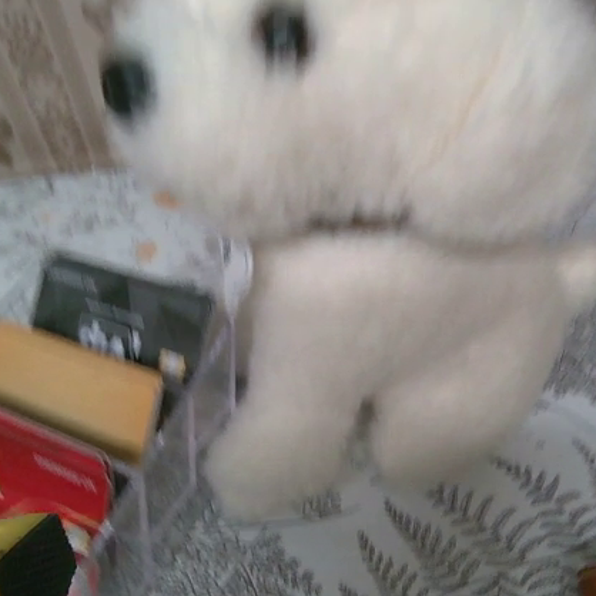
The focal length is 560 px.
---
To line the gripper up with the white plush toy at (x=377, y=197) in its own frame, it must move 41 millimeters up.
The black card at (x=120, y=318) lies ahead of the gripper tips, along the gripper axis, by 135 millimeters.
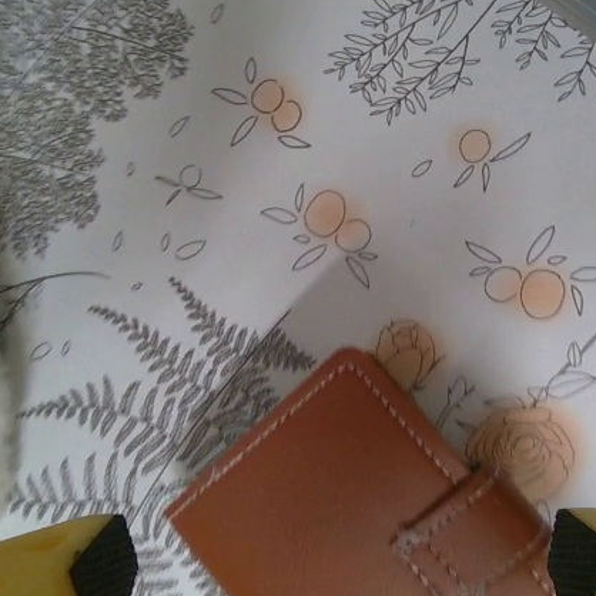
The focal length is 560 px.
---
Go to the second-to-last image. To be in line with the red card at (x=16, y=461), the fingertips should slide 114 millimeters to the left.
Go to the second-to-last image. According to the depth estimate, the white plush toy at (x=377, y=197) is 143 millimeters from the camera.
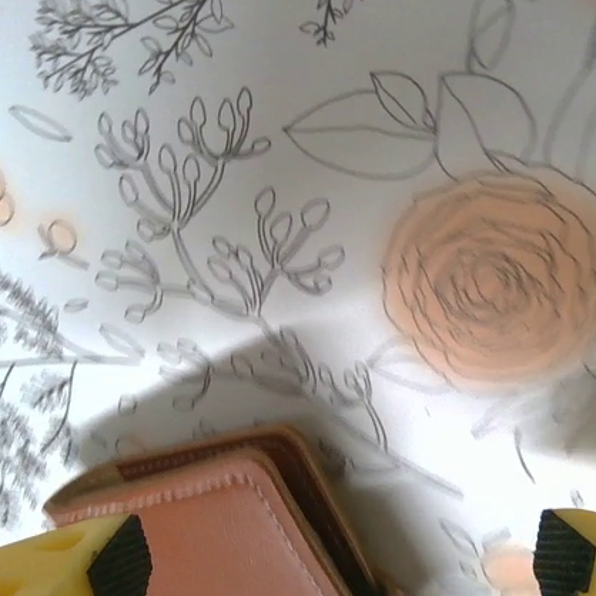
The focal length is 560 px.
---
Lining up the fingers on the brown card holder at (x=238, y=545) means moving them 21 millimeters to the left and 18 millimeters down.
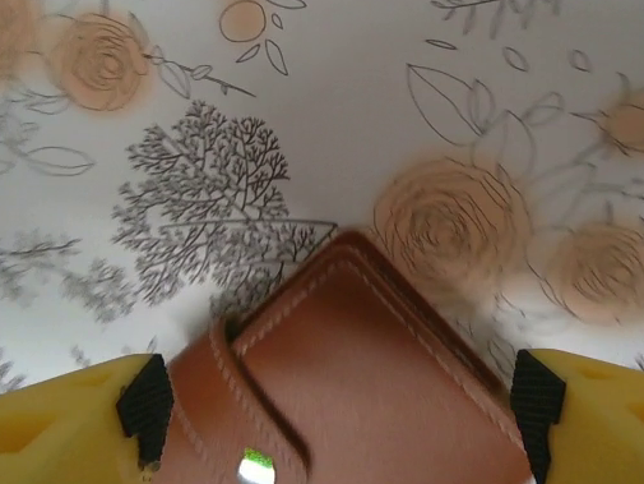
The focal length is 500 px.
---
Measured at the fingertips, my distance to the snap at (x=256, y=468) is 45 millimeters.
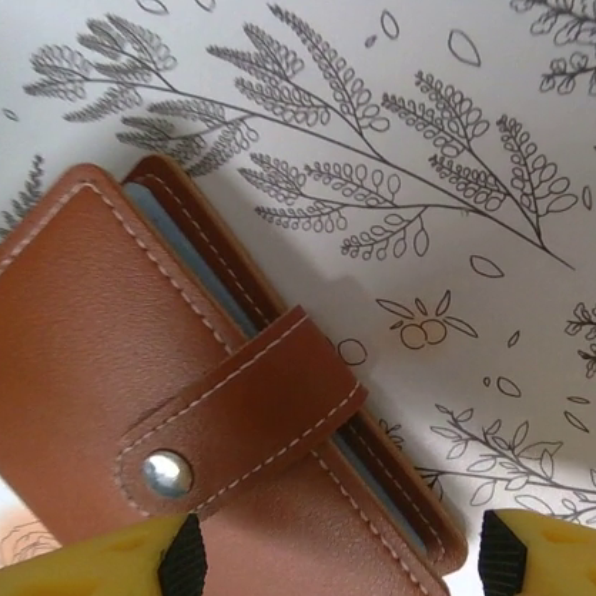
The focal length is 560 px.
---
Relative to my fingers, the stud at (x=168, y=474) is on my left.
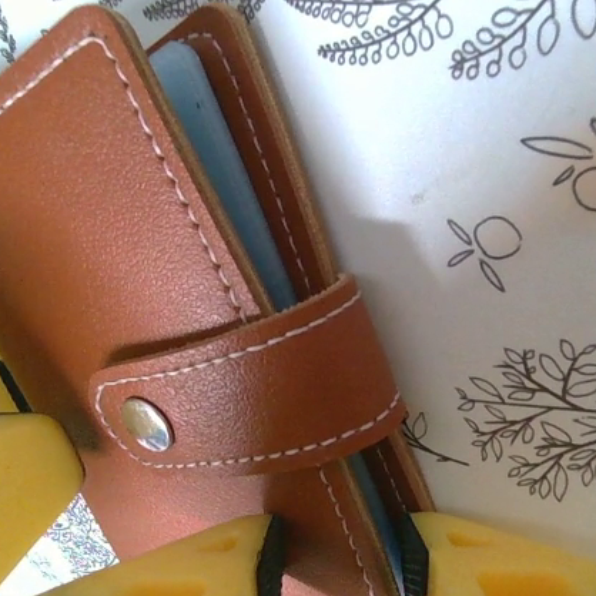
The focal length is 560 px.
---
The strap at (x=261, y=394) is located 35 millimeters from the end effector's fingertips.
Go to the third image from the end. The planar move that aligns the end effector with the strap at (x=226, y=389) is 27 millimeters to the left and 23 millimeters down.
